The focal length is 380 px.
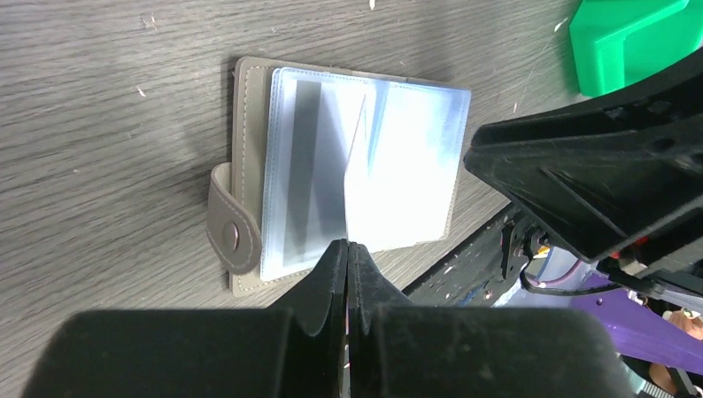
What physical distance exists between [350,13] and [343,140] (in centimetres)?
5.8

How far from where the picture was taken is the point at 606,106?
179mm

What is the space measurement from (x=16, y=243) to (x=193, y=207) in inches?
2.15

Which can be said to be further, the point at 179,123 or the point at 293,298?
the point at 179,123

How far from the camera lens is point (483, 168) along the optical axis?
0.641ft

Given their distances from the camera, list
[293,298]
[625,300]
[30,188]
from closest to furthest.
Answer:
[293,298] → [30,188] → [625,300]

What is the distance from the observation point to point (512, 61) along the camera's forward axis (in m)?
0.293

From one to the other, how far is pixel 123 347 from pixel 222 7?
137 mm

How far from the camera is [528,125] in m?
0.196

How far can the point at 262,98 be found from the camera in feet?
0.499

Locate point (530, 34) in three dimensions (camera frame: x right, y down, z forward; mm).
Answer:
(141, -130, 301)

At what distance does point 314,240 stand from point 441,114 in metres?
0.101

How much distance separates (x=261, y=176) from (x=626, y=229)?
0.166 metres

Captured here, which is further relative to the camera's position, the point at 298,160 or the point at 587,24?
the point at 587,24

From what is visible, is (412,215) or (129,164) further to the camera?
(412,215)

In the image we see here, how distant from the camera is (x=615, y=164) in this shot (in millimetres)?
166

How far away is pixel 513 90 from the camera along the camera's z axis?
308mm

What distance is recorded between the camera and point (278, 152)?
0.161 meters

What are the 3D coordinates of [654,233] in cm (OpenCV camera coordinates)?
(14.1, 1.6, 17.5)

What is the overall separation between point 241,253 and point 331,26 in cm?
11.1

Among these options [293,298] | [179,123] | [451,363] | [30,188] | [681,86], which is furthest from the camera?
[681,86]

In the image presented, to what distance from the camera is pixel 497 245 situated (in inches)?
14.94

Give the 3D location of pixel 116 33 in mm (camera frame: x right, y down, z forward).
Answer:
(-73, -52, 119)
